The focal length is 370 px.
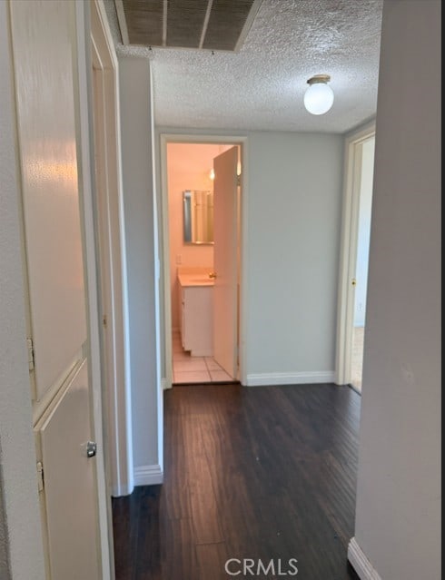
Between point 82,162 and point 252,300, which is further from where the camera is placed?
point 252,300

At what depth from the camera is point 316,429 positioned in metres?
2.74

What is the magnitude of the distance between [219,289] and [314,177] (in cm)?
143

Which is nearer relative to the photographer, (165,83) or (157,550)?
(157,550)

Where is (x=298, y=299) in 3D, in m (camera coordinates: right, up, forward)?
(0.72, -0.09, 3.52)

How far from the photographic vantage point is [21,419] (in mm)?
555

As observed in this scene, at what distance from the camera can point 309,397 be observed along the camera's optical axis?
330cm

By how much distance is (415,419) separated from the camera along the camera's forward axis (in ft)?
4.03

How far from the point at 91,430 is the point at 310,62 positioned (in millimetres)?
2052

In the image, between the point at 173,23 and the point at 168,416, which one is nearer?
the point at 173,23

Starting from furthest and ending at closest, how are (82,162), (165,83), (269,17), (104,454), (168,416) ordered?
1. (168,416)
2. (165,83)
3. (269,17)
4. (104,454)
5. (82,162)

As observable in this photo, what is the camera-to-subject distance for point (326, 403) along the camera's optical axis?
3.18 meters

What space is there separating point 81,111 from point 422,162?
1034 millimetres

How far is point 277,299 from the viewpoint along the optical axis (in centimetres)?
349

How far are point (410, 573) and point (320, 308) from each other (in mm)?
2445

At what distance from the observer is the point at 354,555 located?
5.22ft

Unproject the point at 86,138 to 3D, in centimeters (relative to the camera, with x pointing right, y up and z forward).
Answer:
(-40, 45, 110)

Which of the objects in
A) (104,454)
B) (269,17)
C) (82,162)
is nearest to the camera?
(82,162)

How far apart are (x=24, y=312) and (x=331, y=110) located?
2792 mm

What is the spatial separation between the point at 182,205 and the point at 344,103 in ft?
9.17

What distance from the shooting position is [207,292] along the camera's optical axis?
431 centimetres

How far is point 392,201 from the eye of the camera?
133cm

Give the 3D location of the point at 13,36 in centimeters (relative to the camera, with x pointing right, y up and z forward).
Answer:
(-32, 38, 56)
